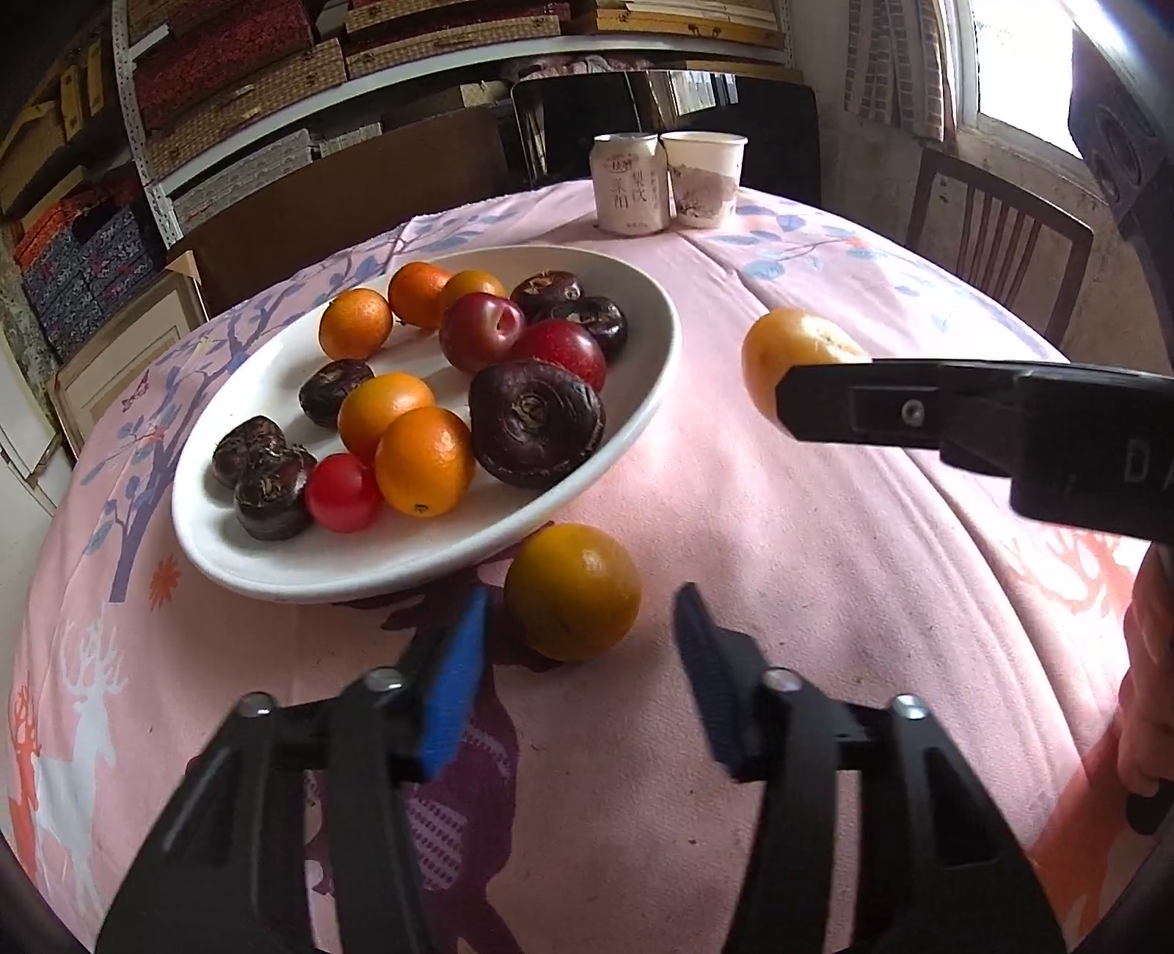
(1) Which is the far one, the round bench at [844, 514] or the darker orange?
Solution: round bench
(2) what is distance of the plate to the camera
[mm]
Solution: 134
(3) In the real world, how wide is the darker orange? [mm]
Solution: 35
